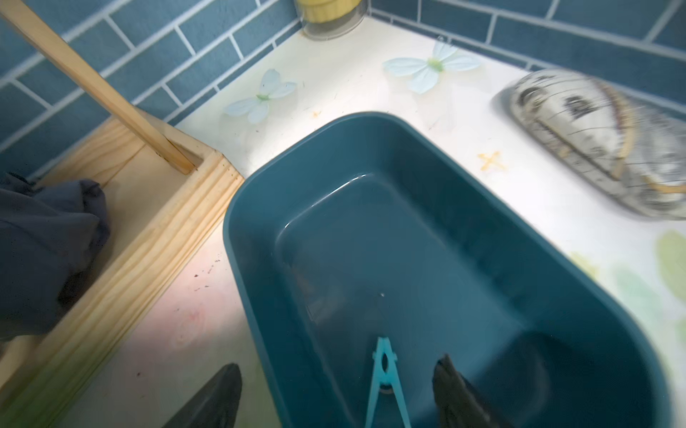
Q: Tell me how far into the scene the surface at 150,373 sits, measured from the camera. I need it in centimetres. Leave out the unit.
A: 21.3
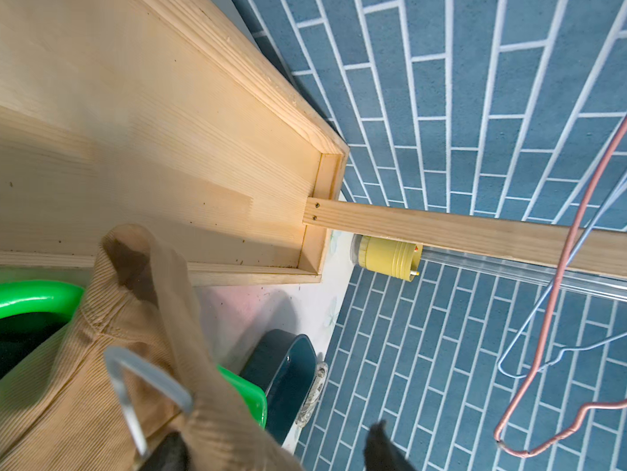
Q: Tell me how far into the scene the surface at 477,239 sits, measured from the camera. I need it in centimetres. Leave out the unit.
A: 43.7
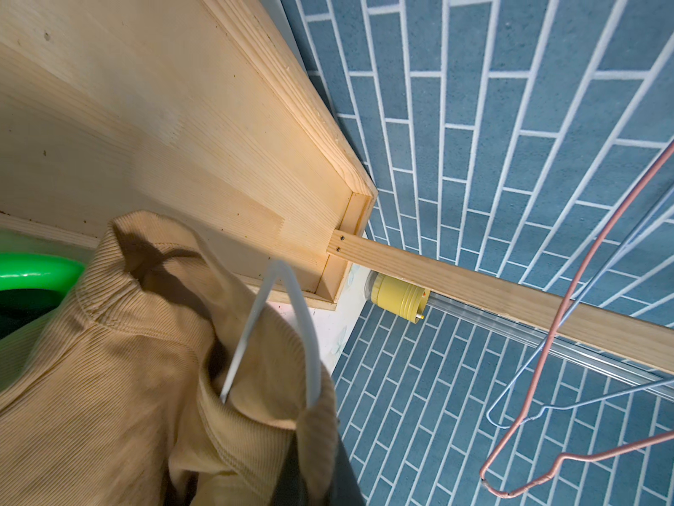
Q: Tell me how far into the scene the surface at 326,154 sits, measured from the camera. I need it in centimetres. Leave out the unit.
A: 44.7
